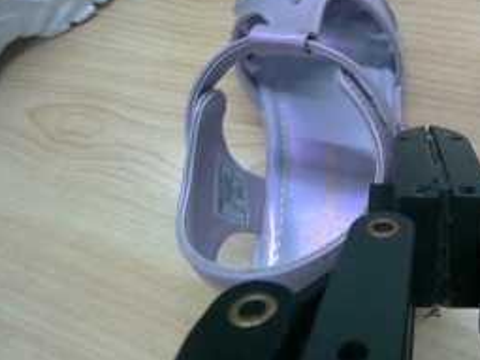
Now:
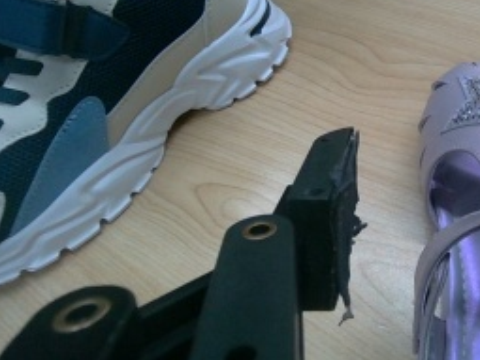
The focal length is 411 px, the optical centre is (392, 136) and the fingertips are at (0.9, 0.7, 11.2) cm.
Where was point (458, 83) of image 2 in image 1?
out of view
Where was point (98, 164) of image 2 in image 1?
out of view
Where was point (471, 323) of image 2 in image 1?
[291, 179]
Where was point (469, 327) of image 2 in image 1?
[289, 181]
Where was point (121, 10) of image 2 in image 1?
out of view
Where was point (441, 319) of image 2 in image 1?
[261, 177]
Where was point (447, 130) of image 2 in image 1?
[245, 2]
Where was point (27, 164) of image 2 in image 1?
out of view
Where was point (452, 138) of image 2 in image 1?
[247, 6]
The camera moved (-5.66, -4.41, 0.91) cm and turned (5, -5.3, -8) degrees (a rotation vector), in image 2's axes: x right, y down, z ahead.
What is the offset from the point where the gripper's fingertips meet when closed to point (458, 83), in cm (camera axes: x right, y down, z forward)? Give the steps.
Match in image 1: out of view, so can't triangulate
Depth by eye ~ 17.5 cm
Right of the camera = (x - centre x) * depth / focal length = (458 - 392) * 17.5 / 411 = 2.8 cm
Down from the camera = (y - centre y) * depth / focal length = (83 - 136) * 17.5 / 411 = -2.3 cm
Offset = (right, down, depth) - fingertips = (2.8, -2.3, 17.5) - (0.9, 0.7, 11.2) = (1.9, -3.0, 6.3) cm
Between the fingers? no
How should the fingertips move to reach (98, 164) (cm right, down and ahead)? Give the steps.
Match in image 1: out of view, so can't triangulate
Depth by eye ~ 19.3 cm
Right of the camera ~ -14.0 cm
Down from the camera ~ 1.3 cm
Offset = (right, down, depth) - fingertips = (-14.0, 1.3, 19.3) - (0.9, 0.7, 11.2) = (-14.9, 0.6, 8.1) cm
Between the fingers? no
